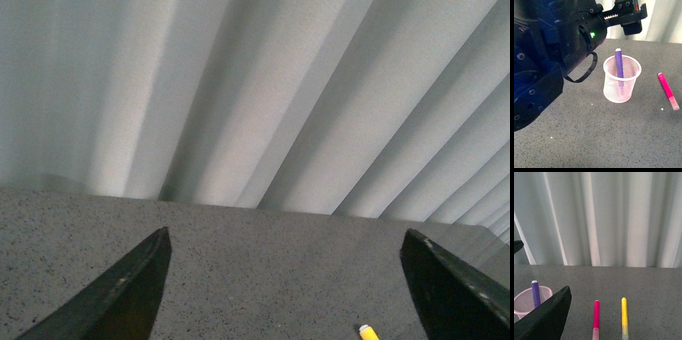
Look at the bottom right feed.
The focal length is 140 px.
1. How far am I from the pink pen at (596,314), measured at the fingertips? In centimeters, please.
34.6cm.
